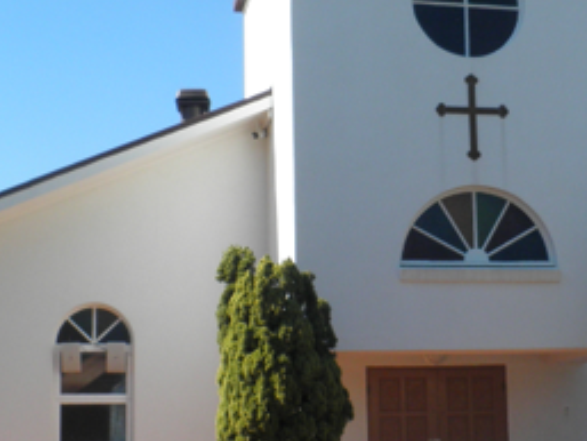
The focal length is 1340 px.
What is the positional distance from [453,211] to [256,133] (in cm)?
308

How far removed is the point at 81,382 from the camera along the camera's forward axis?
16.3m

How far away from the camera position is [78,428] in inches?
637

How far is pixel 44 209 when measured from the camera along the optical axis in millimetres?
16395

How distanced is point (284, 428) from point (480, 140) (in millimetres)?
4335

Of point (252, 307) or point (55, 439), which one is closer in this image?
point (252, 307)

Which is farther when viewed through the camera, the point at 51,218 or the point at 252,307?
the point at 51,218

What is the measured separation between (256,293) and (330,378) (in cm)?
110

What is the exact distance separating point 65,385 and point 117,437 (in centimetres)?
87

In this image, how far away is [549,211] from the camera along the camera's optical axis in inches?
607

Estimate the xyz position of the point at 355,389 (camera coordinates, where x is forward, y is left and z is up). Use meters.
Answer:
(16.67, -0.77, -2.06)

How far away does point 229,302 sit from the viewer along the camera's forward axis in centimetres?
1392

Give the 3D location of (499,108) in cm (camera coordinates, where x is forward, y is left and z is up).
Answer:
(1550, -239, 130)

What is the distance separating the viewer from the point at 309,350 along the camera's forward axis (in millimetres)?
13344

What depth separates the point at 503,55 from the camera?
15.7 m

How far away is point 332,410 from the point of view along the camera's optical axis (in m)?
13.4

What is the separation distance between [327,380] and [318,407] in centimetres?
30

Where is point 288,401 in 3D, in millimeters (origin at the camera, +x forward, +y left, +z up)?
(13132, 31, -1722)

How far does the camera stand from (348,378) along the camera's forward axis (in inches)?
657

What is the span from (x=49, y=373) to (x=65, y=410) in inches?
18.6
